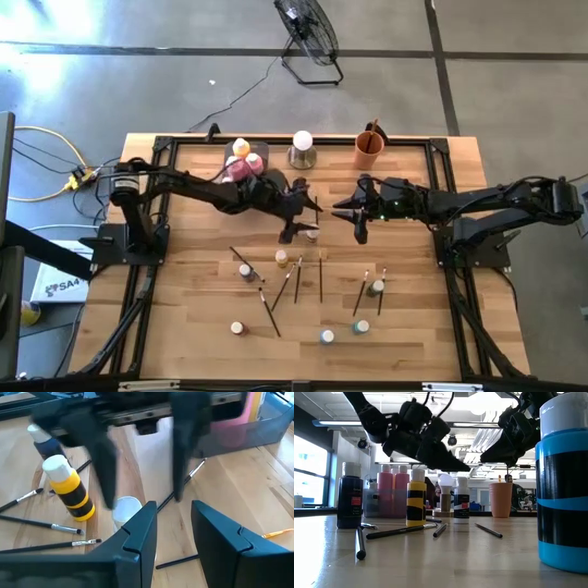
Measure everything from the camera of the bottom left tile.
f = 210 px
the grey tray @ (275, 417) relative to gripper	Right 17.3 centimetres, up 2.2 centimetres, forward 23.8 centimetres
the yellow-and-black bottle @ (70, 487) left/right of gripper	Left
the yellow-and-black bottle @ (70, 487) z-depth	25.2 centimetres
